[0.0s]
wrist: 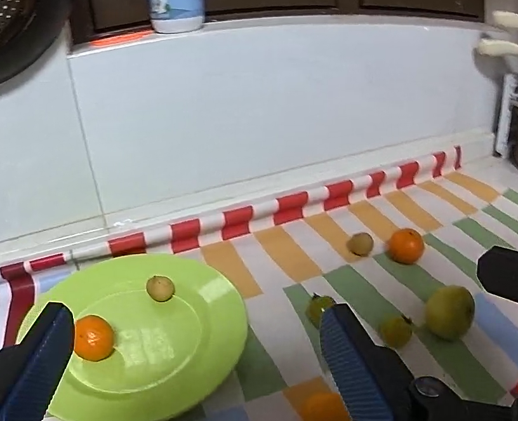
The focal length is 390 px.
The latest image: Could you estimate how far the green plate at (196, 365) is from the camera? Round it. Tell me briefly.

Estimated at 31 cm.

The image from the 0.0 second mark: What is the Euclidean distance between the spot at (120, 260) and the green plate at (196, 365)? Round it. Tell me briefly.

Around 17 cm, point to point.

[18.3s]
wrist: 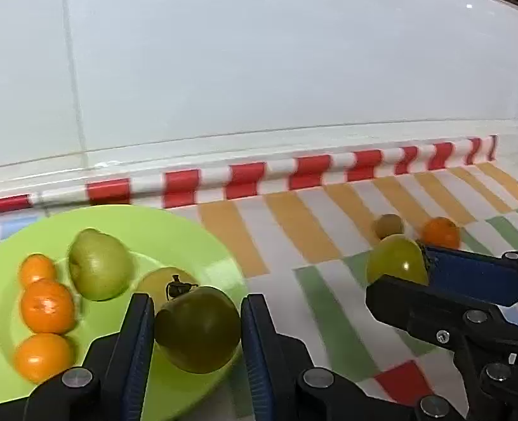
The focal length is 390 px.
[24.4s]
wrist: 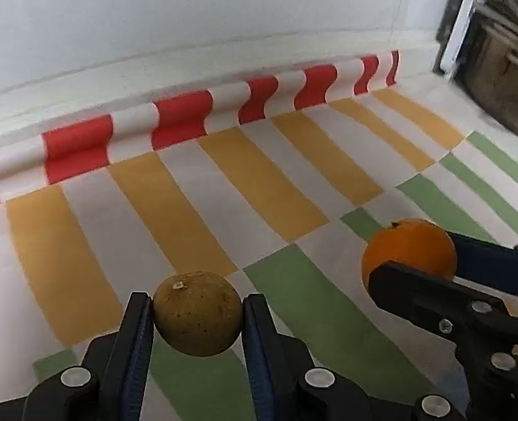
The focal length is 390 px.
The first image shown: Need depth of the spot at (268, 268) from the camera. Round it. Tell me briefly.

Close to 43 cm.

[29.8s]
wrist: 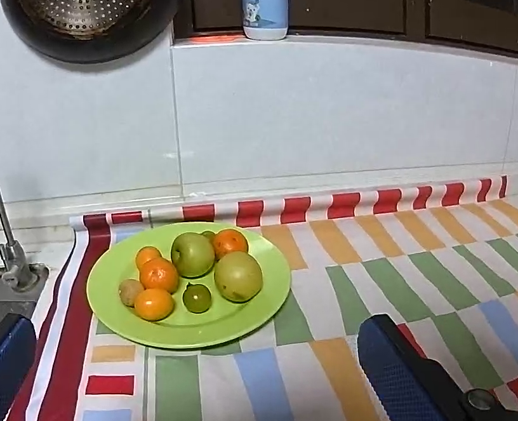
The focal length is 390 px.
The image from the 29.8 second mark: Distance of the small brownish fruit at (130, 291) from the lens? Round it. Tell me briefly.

The depth is 37 cm.

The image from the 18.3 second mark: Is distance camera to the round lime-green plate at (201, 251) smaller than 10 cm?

nope

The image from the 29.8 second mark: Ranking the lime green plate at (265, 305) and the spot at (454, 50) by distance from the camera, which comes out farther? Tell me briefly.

the spot at (454, 50)

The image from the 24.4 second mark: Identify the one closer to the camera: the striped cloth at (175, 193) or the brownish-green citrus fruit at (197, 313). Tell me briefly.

That would be the brownish-green citrus fruit.

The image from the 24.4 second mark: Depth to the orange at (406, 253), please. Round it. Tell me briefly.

Around 15 cm.

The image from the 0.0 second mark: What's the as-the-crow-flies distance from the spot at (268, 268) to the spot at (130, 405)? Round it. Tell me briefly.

Around 22 cm, point to point.

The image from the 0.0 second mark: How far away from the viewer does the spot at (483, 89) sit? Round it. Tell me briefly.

It's about 62 cm away.

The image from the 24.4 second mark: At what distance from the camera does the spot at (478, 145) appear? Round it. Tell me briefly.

About 34 cm from the camera.

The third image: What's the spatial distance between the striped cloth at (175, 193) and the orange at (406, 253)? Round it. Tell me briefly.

Looks like 15 cm.

